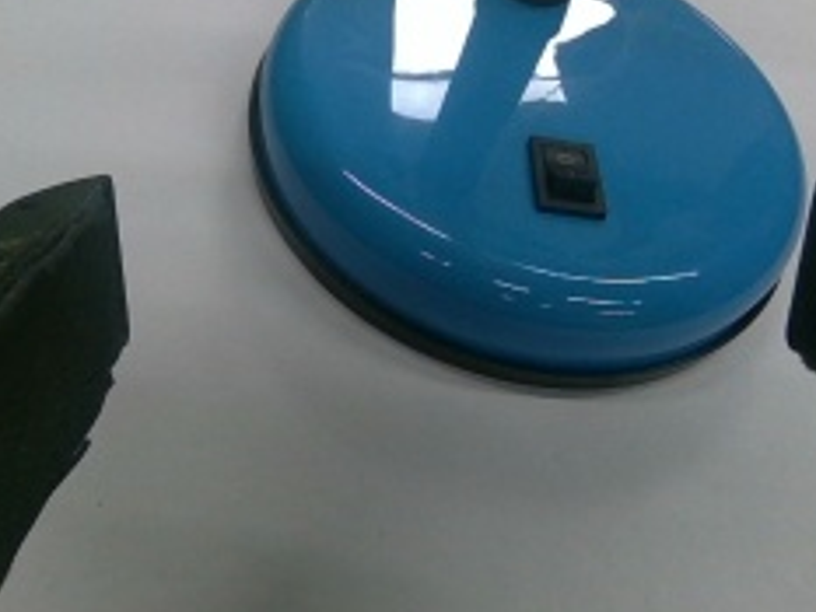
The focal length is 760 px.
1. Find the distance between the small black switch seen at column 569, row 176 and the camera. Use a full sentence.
The camera sees the small black switch seen at column 569, row 176 at a depth of 16 centimetres.
